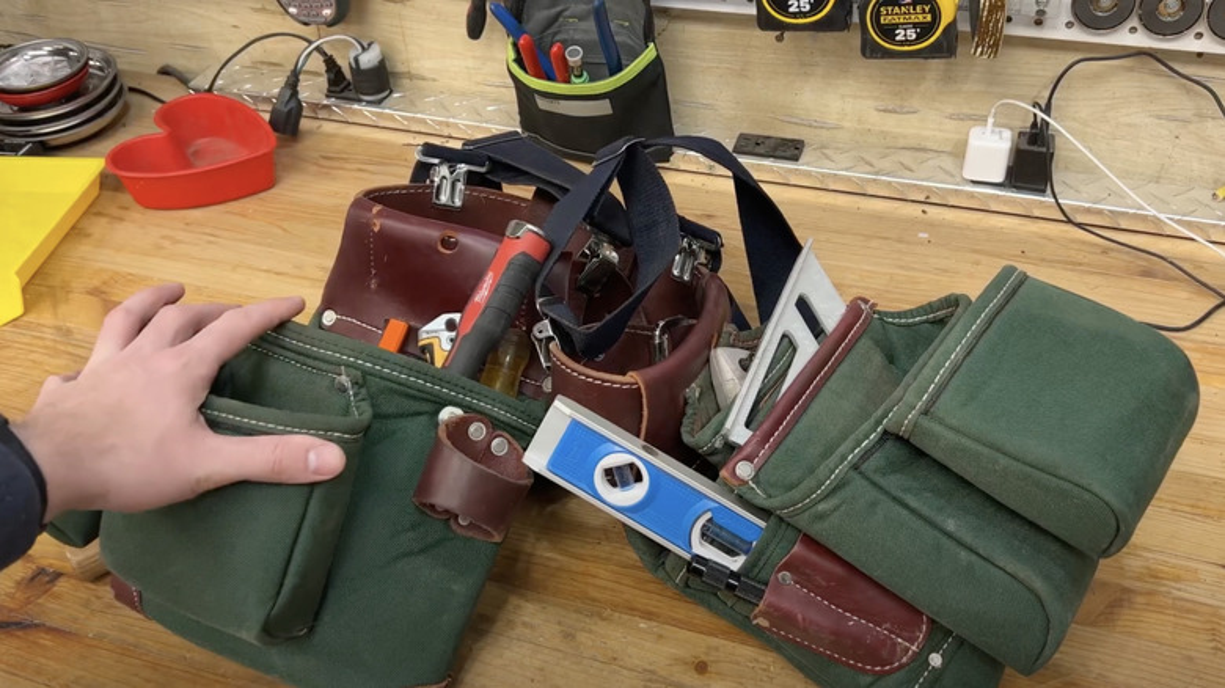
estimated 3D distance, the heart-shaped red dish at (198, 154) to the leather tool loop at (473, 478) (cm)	55.6
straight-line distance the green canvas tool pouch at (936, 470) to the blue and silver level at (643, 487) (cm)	16.1
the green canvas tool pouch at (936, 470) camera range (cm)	80.9
